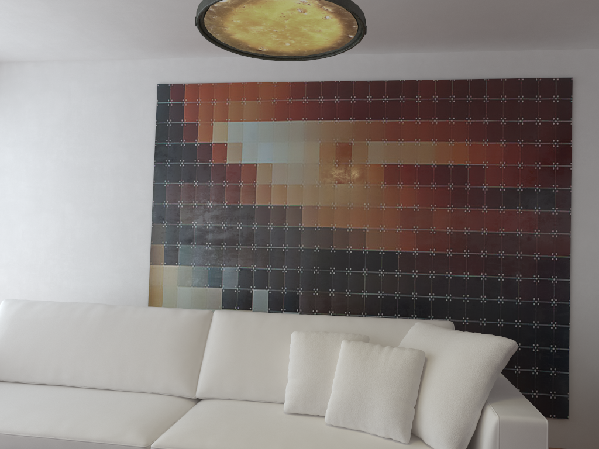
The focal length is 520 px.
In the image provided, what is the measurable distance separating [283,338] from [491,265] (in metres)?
1.48

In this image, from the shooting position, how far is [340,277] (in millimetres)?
3444

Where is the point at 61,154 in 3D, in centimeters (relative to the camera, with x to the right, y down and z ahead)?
(-174, -51, 379)

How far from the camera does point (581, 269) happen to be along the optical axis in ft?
10.6

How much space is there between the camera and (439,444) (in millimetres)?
2018

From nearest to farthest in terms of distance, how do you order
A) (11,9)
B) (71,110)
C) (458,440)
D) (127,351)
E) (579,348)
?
(458,440) < (127,351) < (11,9) < (579,348) < (71,110)

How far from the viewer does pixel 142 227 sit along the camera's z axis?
145 inches

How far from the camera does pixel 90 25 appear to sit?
3163mm

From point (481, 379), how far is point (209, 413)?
1.23 meters

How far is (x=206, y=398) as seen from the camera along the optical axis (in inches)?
105

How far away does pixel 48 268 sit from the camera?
3770 millimetres

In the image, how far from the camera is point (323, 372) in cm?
242

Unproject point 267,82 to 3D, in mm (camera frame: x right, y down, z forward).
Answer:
(-220, -977, 3573)

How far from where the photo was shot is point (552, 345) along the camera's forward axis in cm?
323

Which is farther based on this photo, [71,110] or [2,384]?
[71,110]

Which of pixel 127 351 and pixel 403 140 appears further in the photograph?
pixel 403 140

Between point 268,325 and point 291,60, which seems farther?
point 268,325

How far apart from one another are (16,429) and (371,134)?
2.56 meters

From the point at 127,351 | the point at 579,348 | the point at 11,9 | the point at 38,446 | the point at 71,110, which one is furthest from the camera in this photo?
the point at 71,110

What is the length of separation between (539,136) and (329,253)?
153cm

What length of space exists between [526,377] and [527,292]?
21.0 inches

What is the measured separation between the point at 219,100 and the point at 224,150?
356 mm

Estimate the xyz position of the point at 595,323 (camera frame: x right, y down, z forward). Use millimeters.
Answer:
(1832, 614, 3214)
